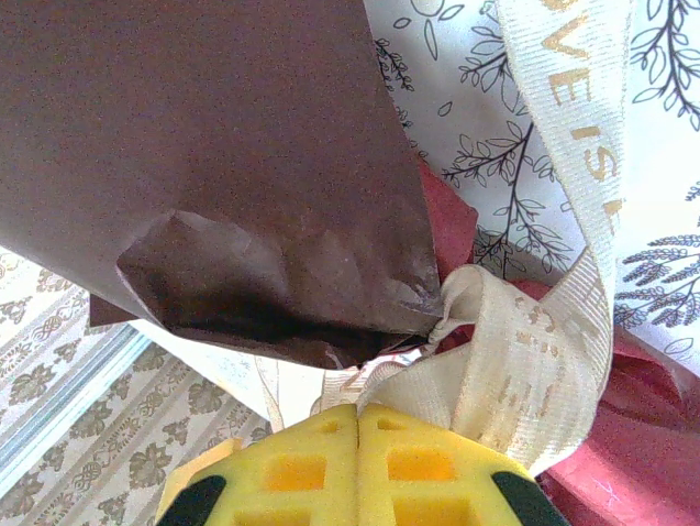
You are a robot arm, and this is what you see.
- Along the viewing direction, how far away is the point at [568, 372]?
- Approximately 3.3 inches.
- How far is the point at [514, 52] from where the picture was taken?
- Approximately 3.3 inches.
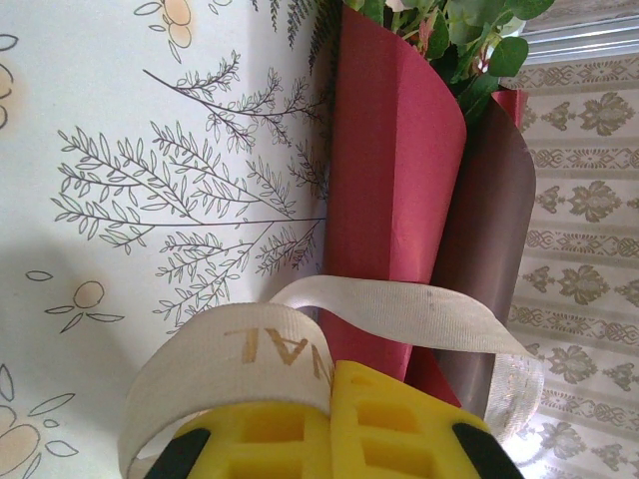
- Along the viewing direction, how far away is the point at [102, 432]?
- Approximately 4.7 inches.
- How far is the point at [436, 356] from where the picture was taken?
- Approximately 7.4 inches.
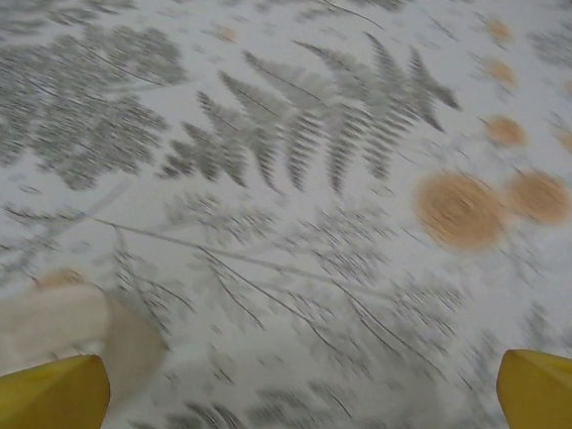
- Along the viewing direction, how far away is the point at [247, 126]?
- Approximately 7.8 inches.
- How far is the point at [524, 180] from where the picture was taken?
- Approximately 7.4 inches.
